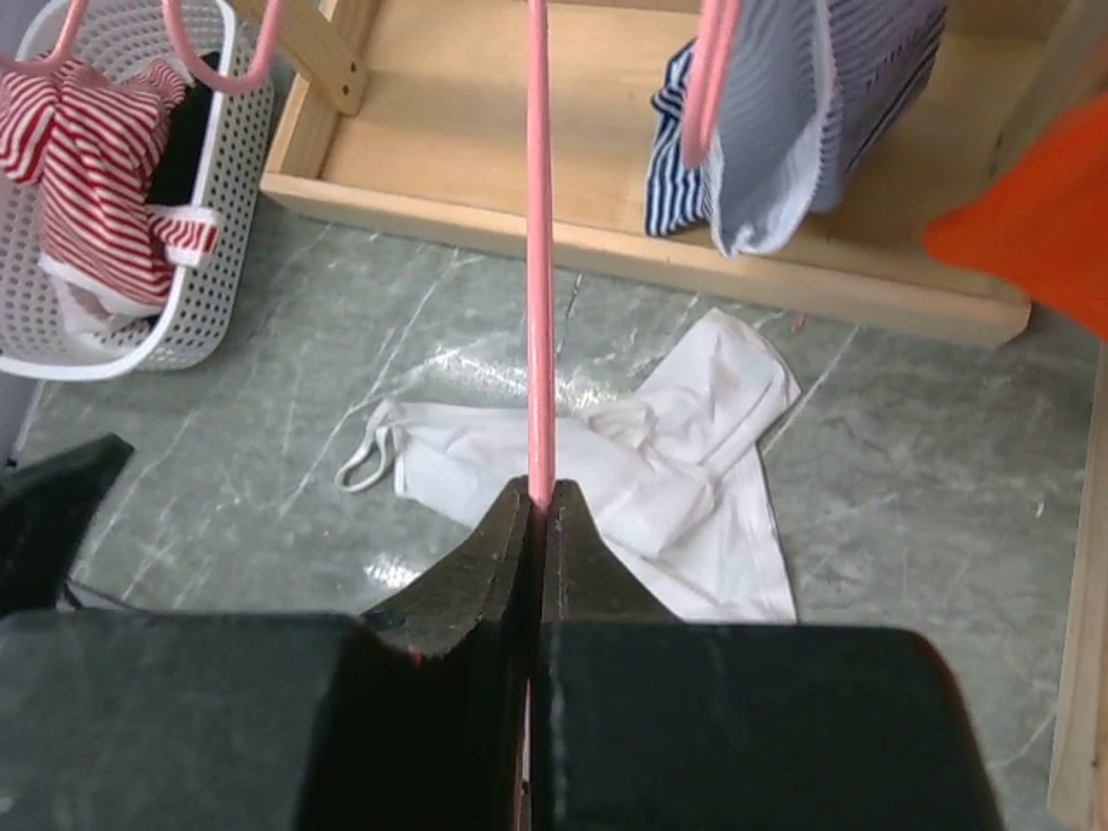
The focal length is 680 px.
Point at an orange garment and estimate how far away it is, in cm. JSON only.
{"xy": [1036, 229], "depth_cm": 27.2}
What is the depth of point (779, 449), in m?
0.471
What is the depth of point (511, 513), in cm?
12.0
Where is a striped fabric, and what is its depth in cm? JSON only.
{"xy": [824, 73], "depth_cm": 21.5}
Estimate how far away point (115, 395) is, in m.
0.635
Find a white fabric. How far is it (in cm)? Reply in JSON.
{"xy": [663, 463], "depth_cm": 46.9}
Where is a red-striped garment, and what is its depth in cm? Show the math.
Location: (82, 137)
Endpoints: (77, 60), (139, 316)
Span in pixels = √((139 - 77)² + (316 - 60)²) = 263 px
True span ≈ 19.3 cm
Distance from the camera = focal length × true span / span in pixels = 680 × 19.3 / 263 = 49.9 cm
